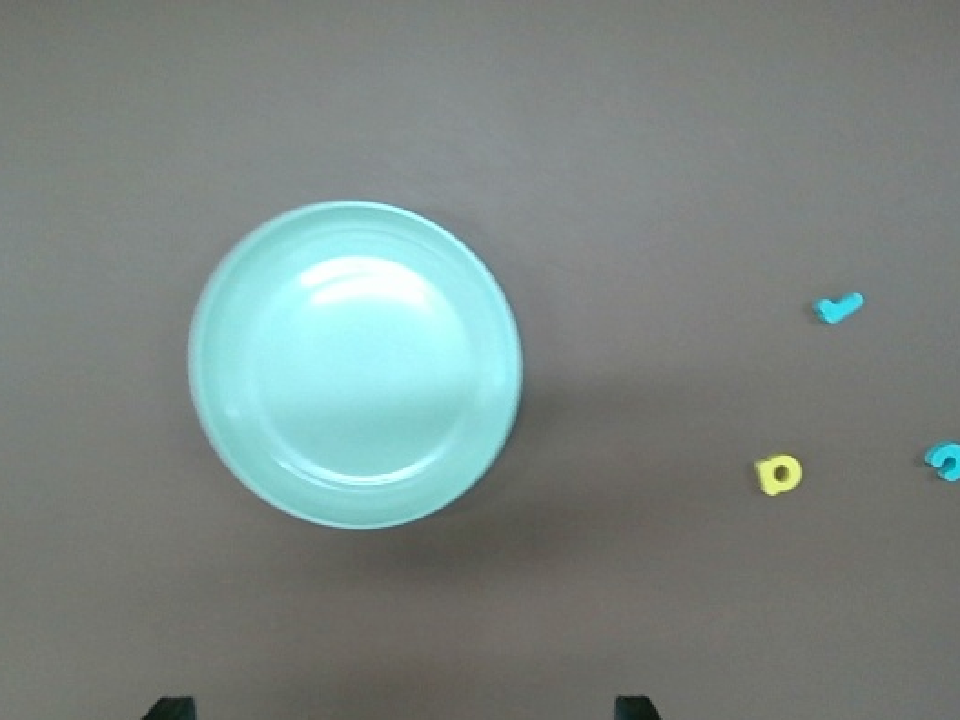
The distance from the fingertips to the smooth mint plate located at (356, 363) is 0.305 meters.
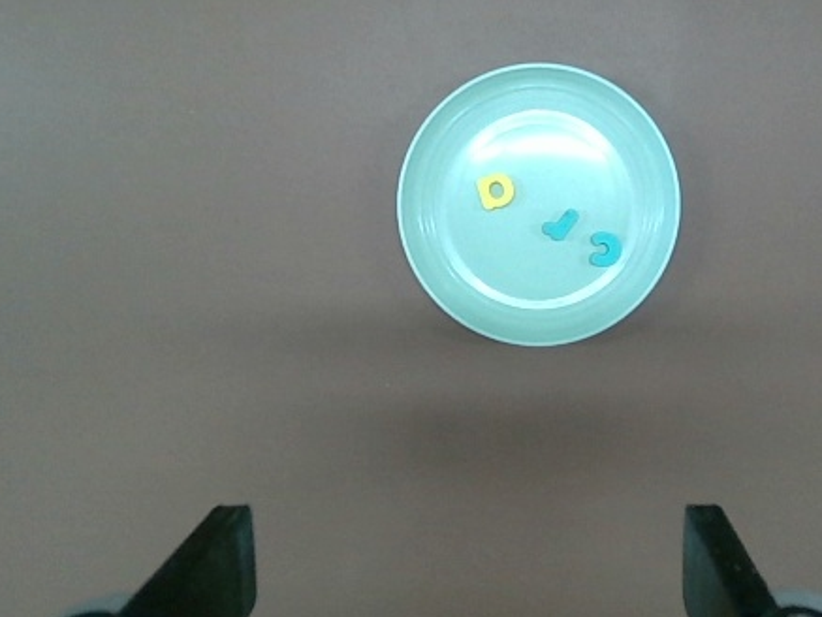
The distance from the fingertips to the smooth mint plate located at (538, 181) is 0.380 meters.
